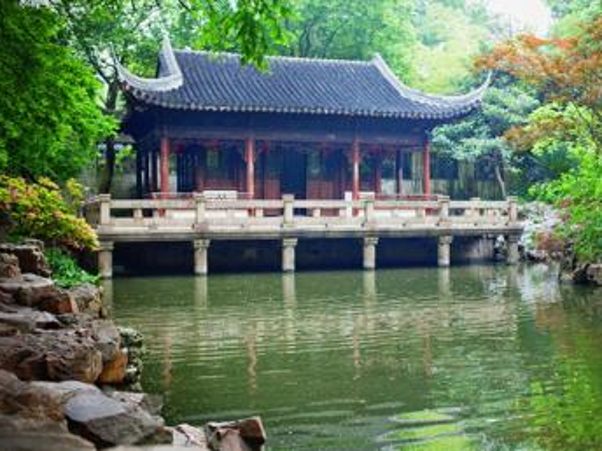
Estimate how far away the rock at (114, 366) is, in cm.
716.0
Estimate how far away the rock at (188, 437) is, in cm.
551.6
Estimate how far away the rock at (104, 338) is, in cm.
732.0
